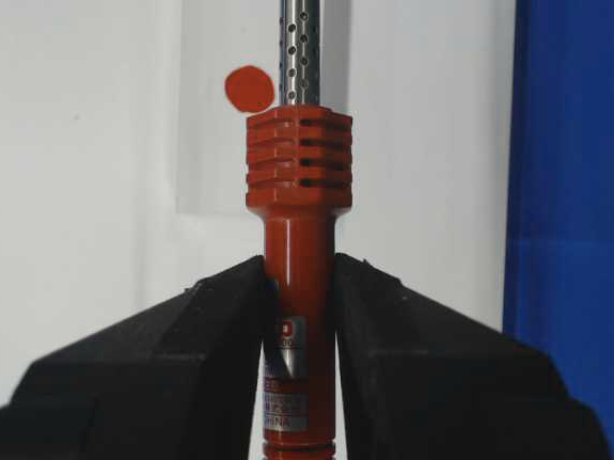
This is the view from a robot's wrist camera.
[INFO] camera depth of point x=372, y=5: 29.7 cm.
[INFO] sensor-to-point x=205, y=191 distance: 28.5 cm.
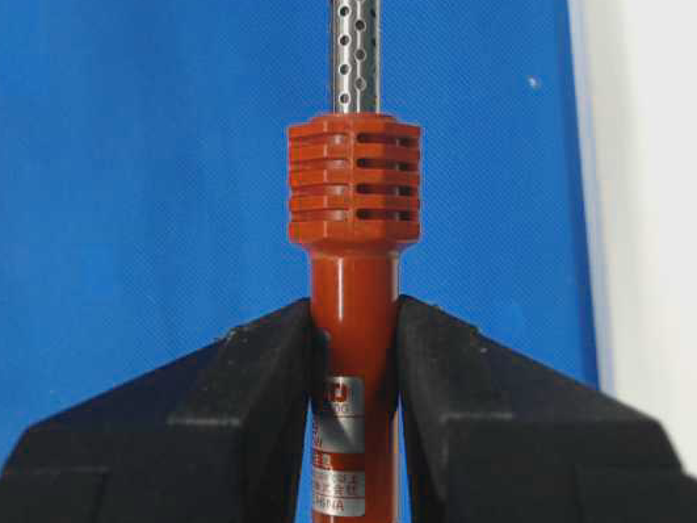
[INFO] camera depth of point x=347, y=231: 14.7 cm.
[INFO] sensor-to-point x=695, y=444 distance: 27.6 cm.
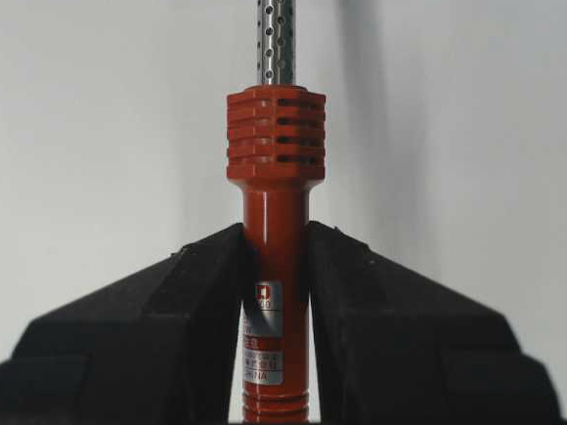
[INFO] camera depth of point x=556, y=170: 21.5 cm.
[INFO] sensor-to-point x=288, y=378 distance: 14.8 cm.
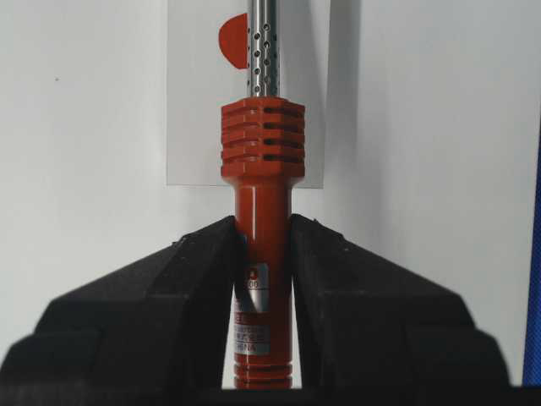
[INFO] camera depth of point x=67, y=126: 20.6 cm.
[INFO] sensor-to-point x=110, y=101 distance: 20.6 cm.
